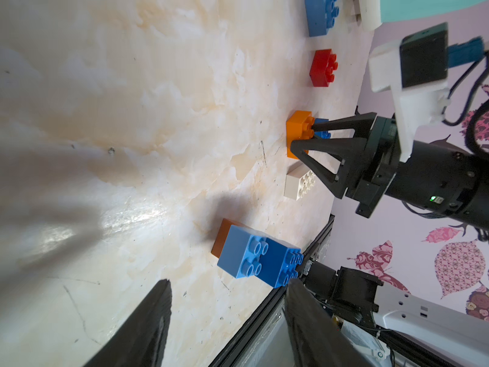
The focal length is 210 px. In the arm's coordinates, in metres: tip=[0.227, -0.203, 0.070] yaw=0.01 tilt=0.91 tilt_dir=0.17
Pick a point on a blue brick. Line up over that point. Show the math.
Blue brick: pixel (245, 245)
Where the gripper would land: (155, 243)
Error right in the picture ≈ 0.047 m
Error up in the picture ≈ -0.012 m
Picture right, in the arm's axes = (cos(yaw), sin(yaw)) = (cos(0.01), sin(0.01)) = (1.000, 0.010)
Picture up, in the arm's axes = (-sin(yaw), cos(yaw)) = (-0.010, 1.000)
Move = error right * picture right + error up * picture up = 0.047 * (1.000, 0.010) + (-0.012) * (-0.010, 1.000) = (0.047, -0.012) m
Goal = tip + move = (0.227, -0.203) + (0.047, -0.012) = (0.274, -0.215) m
Distance to move = sqrt(0.047^2 + (-0.012)^2) = 0.049 m
Lined up before the move (within 0.02 m)? 0.049 >= 0.02, so no
